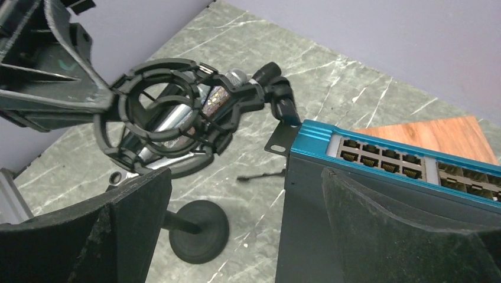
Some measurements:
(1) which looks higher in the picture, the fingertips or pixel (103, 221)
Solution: In the picture, the fingertips appear higher than pixel (103, 221).
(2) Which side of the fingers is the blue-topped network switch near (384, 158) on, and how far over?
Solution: Around 98 mm right.
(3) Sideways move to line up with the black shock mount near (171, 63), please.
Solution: Probably 56 mm left.
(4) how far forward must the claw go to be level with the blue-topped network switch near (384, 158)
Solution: Around 26 mm forward.
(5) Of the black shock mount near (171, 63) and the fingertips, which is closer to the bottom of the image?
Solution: The fingertips are nearer the bottom of the image than the black shock mount near (171, 63).
